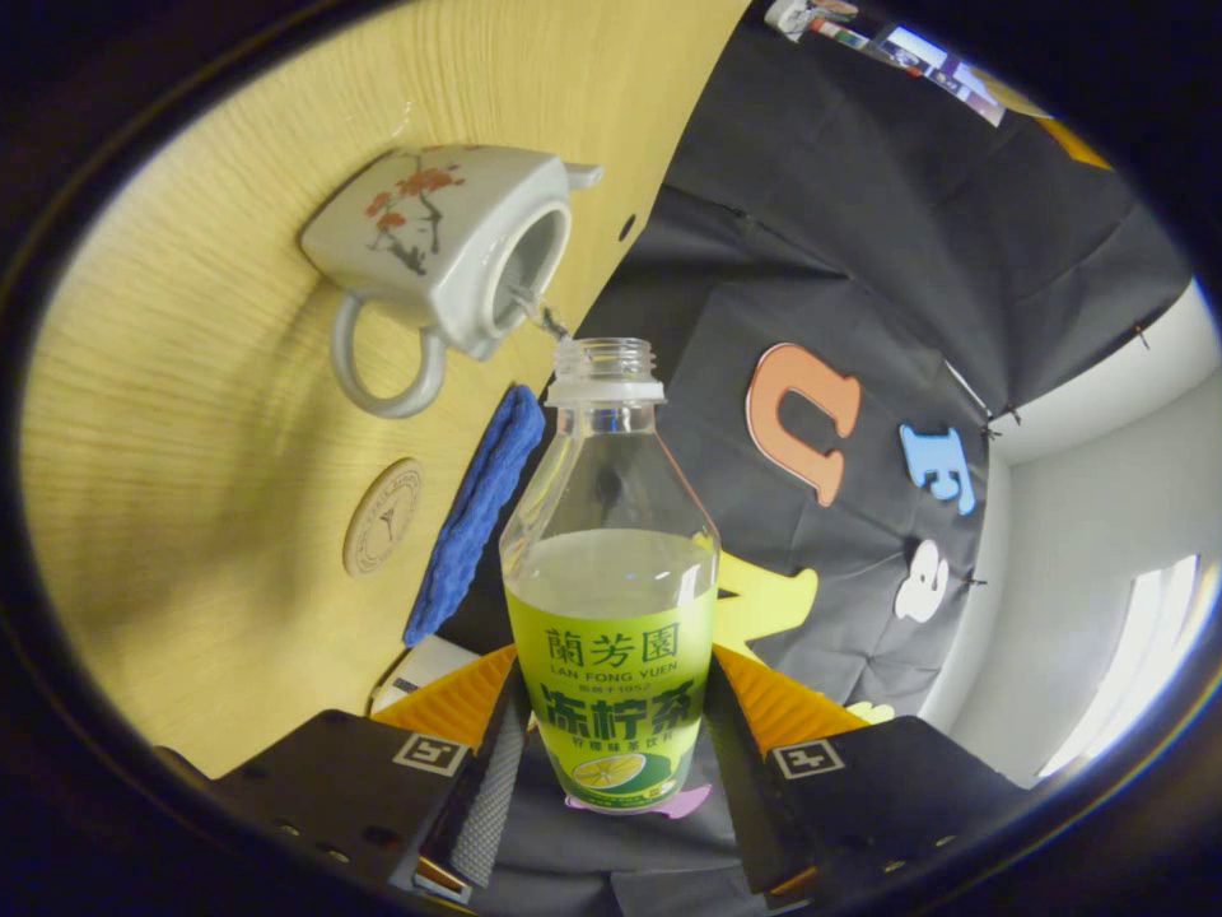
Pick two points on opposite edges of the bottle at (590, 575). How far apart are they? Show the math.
True size ≈ 5.6 cm
Opposite edges: (503, 575), (716, 575)
Size in the image = 716 - 503 = 213 px
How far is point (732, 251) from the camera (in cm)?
83.3
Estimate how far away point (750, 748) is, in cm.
7.0
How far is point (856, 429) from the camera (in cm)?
86.8
